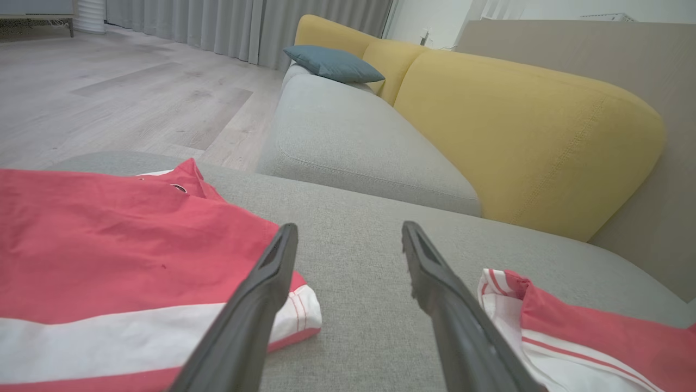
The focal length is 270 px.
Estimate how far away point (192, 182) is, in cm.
26.8
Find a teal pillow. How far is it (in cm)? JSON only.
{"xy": [334, 64], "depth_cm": 148.4}
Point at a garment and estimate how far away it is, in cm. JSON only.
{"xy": [131, 251], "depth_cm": 17.7}
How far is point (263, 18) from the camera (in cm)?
300.7
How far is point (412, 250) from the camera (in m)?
0.091
